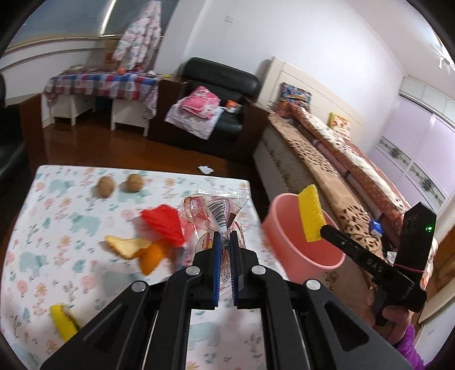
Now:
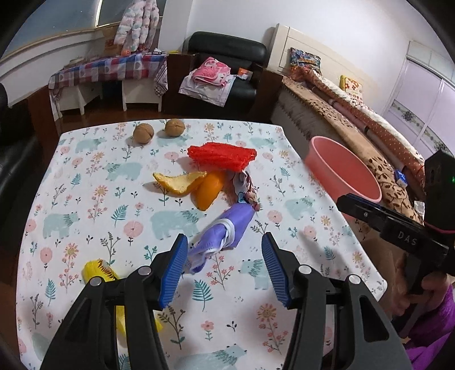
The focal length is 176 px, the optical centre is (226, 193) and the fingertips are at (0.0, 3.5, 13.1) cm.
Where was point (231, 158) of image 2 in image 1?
[173, 232]
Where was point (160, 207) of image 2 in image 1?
[110, 267]
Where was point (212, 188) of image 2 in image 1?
[154, 257]
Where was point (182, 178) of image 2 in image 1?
[131, 242]
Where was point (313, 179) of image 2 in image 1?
[265, 246]
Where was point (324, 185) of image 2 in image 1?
[276, 252]
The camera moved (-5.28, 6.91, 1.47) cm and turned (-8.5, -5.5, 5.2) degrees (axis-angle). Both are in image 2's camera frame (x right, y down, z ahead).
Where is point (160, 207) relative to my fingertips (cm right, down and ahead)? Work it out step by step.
Match in image 1: (110, 267)
Lens distortion: too large to triangulate
Depth ≈ 20.5 cm
Right of the camera ≈ -8.1 cm
Down from the camera ≈ 1.7 cm
Offset = (right, down, depth) - fingertips = (-8.1, 1.7, 20.5) - (0.0, 3.5, 13.1) = (-8.1, -1.8, 7.4) cm
Would the fingertips close on that exact spot? no
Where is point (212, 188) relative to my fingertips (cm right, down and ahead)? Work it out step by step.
Match in image 1: (154, 257)
Lens distortion: too large to triangulate
Depth ≈ 21.8 cm
Right of the camera = (x - centre x) * depth / focal length = (212 - 226) * 21.8 / 176 = -1.7 cm
Down from the camera = (y - centre y) * depth / focal length = (188 - 193) * 21.8 / 176 = -0.6 cm
Offset = (right, down, depth) - fingertips = (-1.7, -0.6, 21.8) - (0.0, 3.5, 13.1) = (-1.7, -4.1, 8.7) cm
Would the fingertips close on that exact spot? no
